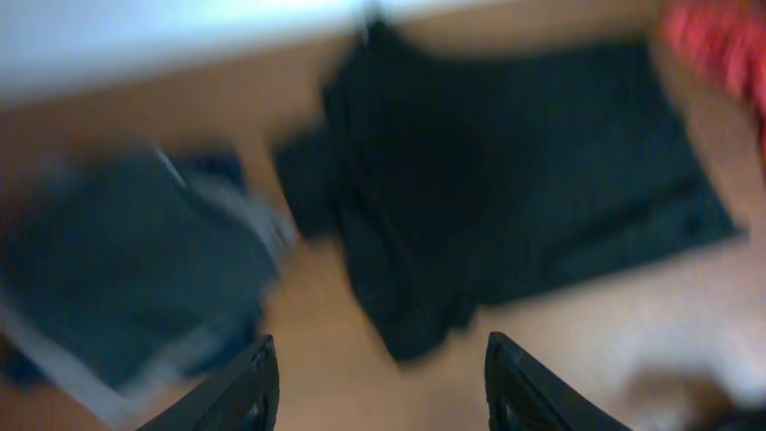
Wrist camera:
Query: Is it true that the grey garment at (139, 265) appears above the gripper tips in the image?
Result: yes
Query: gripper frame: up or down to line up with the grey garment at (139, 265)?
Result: down
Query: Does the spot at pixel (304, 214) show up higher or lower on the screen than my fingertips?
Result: higher
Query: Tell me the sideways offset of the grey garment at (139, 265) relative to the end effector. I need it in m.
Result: 0.249 left
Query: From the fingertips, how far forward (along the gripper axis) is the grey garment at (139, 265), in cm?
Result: 25.9
